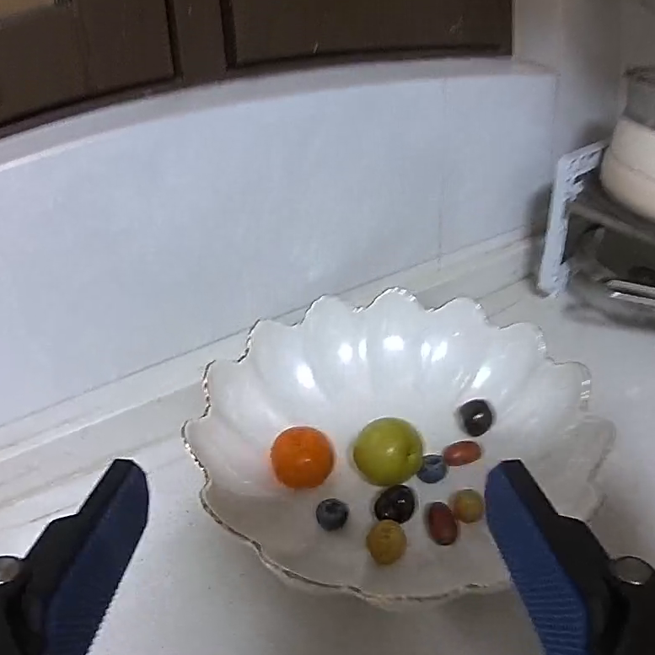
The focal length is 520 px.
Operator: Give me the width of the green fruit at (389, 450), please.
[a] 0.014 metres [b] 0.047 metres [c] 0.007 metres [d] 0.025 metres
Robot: [b] 0.047 metres
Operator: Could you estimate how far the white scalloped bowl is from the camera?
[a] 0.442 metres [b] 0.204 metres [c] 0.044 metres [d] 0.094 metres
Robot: [a] 0.442 metres
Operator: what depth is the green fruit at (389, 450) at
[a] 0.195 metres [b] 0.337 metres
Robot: [b] 0.337 metres
